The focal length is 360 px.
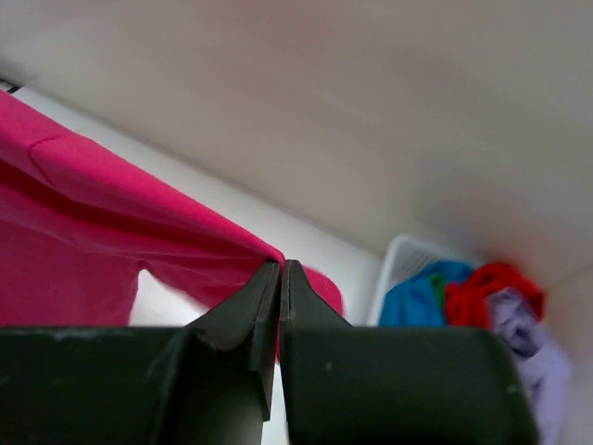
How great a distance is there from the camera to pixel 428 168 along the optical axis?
20.00 inches

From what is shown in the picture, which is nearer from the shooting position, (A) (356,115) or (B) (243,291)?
(B) (243,291)

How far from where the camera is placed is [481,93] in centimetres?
40.5

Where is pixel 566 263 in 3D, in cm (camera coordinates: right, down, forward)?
(40.9, 5.4, 54.4)

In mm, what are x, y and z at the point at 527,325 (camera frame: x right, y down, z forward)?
(319, 135, 495)

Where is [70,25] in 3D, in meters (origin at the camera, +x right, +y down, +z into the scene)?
(-0.330, -0.295, 0.523)

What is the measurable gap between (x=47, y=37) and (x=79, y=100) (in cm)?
11.5

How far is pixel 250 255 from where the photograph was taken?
0.159 meters

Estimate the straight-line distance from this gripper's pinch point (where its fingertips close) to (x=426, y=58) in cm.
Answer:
35.4

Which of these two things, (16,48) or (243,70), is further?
(16,48)

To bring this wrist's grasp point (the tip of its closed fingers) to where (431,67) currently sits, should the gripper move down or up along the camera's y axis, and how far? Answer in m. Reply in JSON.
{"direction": "up", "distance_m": 0.196}

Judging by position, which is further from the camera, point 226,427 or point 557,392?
point 557,392

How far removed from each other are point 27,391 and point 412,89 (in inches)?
18.29

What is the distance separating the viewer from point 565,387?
0.437 metres

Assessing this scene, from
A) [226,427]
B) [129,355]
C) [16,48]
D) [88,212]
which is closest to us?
[129,355]

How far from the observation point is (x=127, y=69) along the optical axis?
552 millimetres

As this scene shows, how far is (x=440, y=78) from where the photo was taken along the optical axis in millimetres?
408

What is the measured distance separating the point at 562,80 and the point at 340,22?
0.239m

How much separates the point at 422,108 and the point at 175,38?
33.7cm

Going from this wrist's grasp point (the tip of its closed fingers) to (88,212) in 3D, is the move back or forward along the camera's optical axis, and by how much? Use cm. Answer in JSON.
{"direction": "forward", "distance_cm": 3.3}

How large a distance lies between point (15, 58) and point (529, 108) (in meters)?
0.794

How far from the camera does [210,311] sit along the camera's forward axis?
0.091 metres

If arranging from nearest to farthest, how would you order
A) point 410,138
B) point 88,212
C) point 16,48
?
point 88,212
point 410,138
point 16,48

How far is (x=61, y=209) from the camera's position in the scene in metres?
0.185

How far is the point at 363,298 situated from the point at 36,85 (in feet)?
2.350

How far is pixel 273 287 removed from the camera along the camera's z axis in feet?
0.372

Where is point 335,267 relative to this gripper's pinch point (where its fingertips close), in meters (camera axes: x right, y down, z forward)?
(0.079, 0.057, 0.532)
